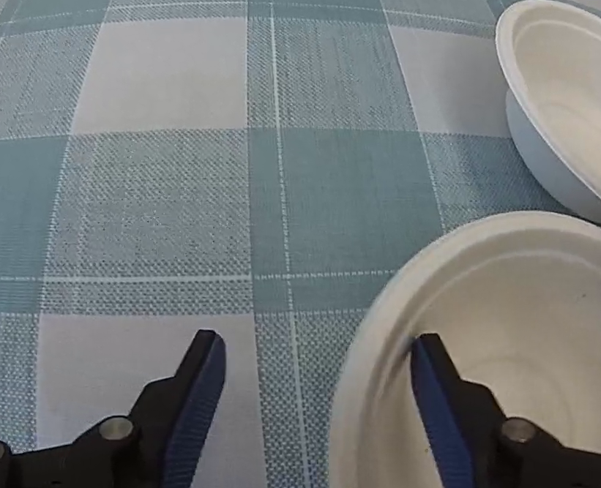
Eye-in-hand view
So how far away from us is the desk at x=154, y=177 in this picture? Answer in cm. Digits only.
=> 16.3
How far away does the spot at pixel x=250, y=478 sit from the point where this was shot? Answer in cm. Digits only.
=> 12.6
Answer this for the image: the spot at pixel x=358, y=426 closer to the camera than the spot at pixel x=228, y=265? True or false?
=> True.
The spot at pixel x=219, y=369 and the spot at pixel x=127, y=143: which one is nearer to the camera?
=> spot at pixel x=219, y=369
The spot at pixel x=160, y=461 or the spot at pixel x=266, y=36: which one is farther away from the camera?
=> spot at pixel x=266, y=36
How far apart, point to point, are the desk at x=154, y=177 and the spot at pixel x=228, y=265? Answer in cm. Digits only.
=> 4.6
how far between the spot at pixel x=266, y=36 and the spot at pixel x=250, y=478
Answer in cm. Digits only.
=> 18.7
